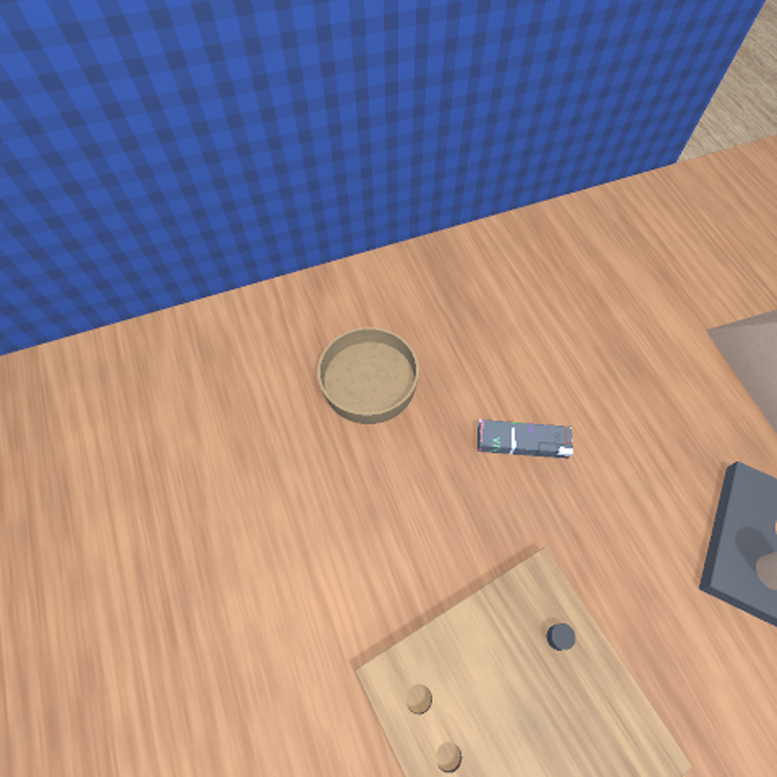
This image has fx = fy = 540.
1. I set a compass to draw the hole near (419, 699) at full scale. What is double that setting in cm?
1.3
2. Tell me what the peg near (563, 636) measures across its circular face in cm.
1.2
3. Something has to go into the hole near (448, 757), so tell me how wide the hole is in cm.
1.2
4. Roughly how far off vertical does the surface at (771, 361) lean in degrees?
0
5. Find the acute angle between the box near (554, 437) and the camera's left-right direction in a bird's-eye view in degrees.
6
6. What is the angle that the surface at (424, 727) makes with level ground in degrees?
0
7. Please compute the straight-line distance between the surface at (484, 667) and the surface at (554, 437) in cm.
13.8
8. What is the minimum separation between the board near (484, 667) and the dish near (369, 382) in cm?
11.6
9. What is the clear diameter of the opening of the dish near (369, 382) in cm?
6.1
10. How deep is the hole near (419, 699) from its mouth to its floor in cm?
1.0
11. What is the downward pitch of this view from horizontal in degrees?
62
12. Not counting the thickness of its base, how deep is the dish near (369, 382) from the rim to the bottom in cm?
1.4
